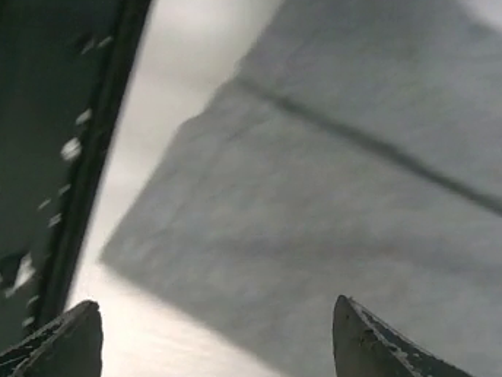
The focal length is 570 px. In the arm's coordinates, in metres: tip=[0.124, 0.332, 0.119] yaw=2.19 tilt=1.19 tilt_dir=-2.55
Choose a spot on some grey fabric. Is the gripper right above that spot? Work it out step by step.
Grey fabric: pixel (267, 216)
Going straight down, the gripper lands at: (204, 361)
Error right in the image ≈ 0.029 m
Error up in the image ≈ 0.068 m
Image right, in the arm's axes = (cos(yaw), sin(yaw)) = (cos(2.19), sin(2.19)) = (-0.580, 0.814)
Image up, in the arm's axes = (-sin(yaw), cos(yaw)) = (-0.814, -0.580)
Move = error right × image right + error up × image up = 0.029 × (-0.580, 0.814) + 0.068 × (-0.814, -0.580) = (-0.072, -0.016) m
New position = tip + move = (0.124, 0.332) + (-0.072, -0.016) = (0.052, 0.316) m
Distance to move = √((-0.072)² + (-0.016)²) = 0.074 m
Lined up (within 0.02 m)? 0.074 ≥ 0.02, so no
